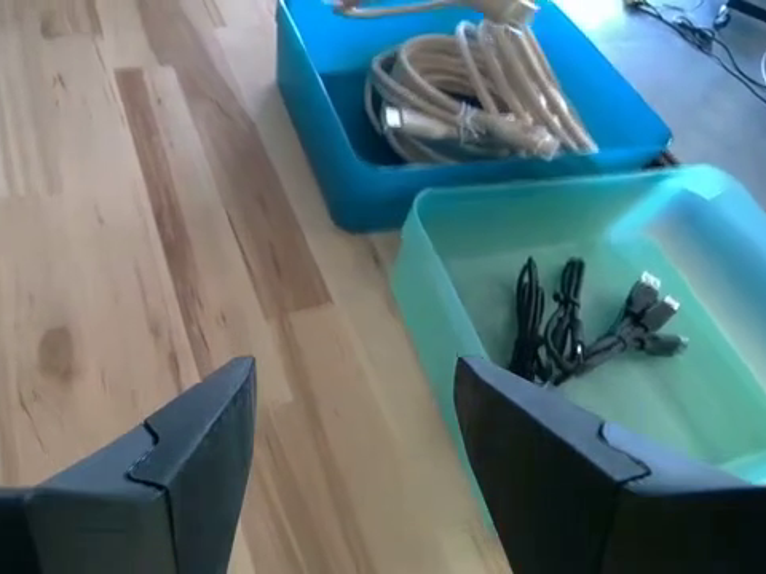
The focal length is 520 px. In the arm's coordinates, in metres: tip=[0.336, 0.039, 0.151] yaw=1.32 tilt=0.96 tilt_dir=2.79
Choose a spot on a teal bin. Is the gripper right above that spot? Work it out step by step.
Teal bin: at (675, 224)
Going straight down, the gripper lands at: (286, 521)
Gap right in the picture ~ 0.284 m
Gap up in the picture ~ 0.209 m
Picture right, in the arm's axes = (cos(yaw), sin(yaw)) = (cos(1.32), sin(1.32)) = (0.248, 0.969)
Picture up, in the arm's axes = (-sin(yaw), cos(yaw)) = (-0.969, 0.248)
Move = gap right * picture right + gap up * picture up = 0.284 * (0.248, 0.969) + 0.209 * (-0.969, 0.248) = (-0.132, 0.327) m
New position = tip + move = (0.336, 0.039) + (-0.132, 0.327) = (0.204, 0.366) m
Distance to move = sqrt((-0.132)**2 + 0.327**2) = 0.353 m
Lined up (within 0.02 m)? 0.353 >= 0.02, so no
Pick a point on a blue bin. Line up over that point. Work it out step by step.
Blue bin: at (327, 42)
Going straight down, the gripper lands at: (286, 521)
Gap right in the picture ~ 0.018 m
Gap up in the picture ~ 0.333 m
Picture right, in the arm's axes = (cos(yaw), sin(yaw)) = (cos(1.32), sin(1.32)) = (0.248, 0.969)
Picture up, in the arm's axes = (-sin(yaw), cos(yaw)) = (-0.969, 0.248)
Move = gap right * picture right + gap up * picture up = 0.018 * (0.248, 0.969) + 0.333 * (-0.969, 0.248) = (-0.318, 0.100) m
New position = tip + move = (0.336, 0.039) + (-0.318, 0.100) = (0.018, 0.139) m
Distance to move = sqrt((-0.318)**2 + 0.100**2) = 0.333 m
Lined up to begin with (within 0.02 m)? 0.333 >= 0.02, so no
